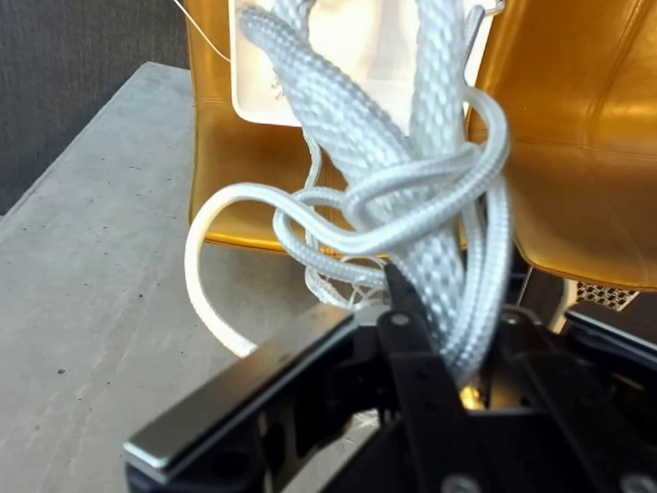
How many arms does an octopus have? An octopus has eight arms.
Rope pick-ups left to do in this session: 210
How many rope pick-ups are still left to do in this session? There are 210 rope pick-ups left to do.
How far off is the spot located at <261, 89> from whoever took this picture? 657 millimeters
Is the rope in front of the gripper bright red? No, it is white.
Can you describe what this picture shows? A black gripper is seen close up with a tangle of white rope and cord, with shiny golden-brown seats, a white tray and a grey surface behind it.
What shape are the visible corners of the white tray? Rounded
